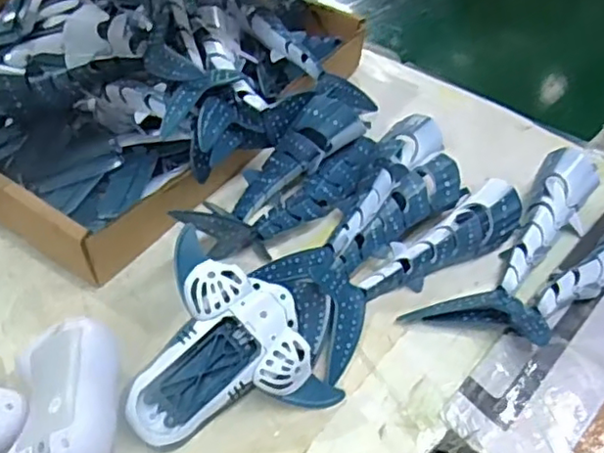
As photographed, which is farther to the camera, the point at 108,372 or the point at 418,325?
the point at 418,325

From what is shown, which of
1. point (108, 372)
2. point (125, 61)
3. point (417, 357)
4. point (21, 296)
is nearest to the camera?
point (108, 372)

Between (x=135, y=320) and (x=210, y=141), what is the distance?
0.471 feet

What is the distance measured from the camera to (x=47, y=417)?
1.217 feet

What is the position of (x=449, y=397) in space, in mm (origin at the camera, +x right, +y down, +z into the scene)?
(99, 114, 430)

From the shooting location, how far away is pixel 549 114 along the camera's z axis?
1.70 m

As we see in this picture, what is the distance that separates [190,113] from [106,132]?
4.69 inches

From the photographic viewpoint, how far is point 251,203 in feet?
1.78

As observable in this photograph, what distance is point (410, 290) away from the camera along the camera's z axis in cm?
49.5

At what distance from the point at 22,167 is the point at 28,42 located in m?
0.17

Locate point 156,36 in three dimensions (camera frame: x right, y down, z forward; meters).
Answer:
(-0.121, -0.157, 0.541)

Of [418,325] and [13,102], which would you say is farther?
[13,102]

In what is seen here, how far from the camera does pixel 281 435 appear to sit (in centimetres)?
41.2

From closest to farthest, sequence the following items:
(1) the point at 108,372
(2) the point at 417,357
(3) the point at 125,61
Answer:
(1) the point at 108,372 → (2) the point at 417,357 → (3) the point at 125,61

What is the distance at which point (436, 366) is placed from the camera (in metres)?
0.44

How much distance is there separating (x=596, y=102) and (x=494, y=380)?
4.402ft

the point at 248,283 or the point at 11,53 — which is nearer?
the point at 248,283

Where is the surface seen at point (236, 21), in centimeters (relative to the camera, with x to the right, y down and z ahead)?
(-6.1, -19.1, 60.4)

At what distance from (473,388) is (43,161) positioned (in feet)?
1.31

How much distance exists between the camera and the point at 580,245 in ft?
1.69

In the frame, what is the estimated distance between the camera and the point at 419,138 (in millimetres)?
550

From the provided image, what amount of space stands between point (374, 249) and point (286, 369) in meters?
0.13

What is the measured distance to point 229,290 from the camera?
1.340 ft
